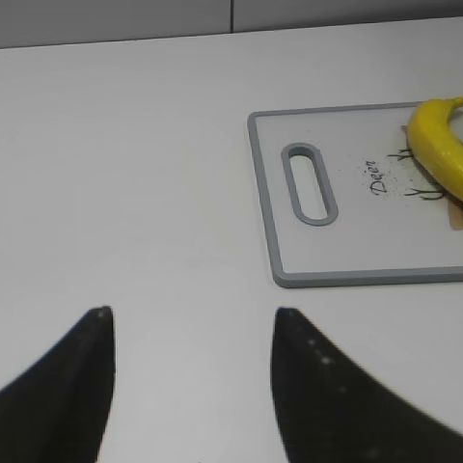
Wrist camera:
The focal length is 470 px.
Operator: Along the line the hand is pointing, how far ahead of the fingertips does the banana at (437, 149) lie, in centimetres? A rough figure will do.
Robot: 33 centimetres
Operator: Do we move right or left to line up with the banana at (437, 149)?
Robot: right
